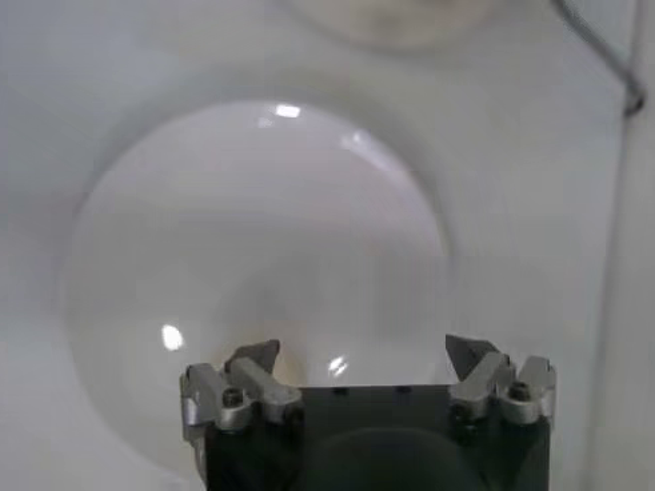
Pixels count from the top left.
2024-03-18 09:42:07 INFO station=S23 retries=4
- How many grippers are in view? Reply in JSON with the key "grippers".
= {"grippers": 1}
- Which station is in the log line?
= Station S23
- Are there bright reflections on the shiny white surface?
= Yes, there are several bright spots of reflected light on it.
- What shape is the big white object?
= Round, like a circle
- Tell me how far into the scene the spot at <256, 239> sits, measured from the camera. Measure in millimeters. Digits only.
= 382
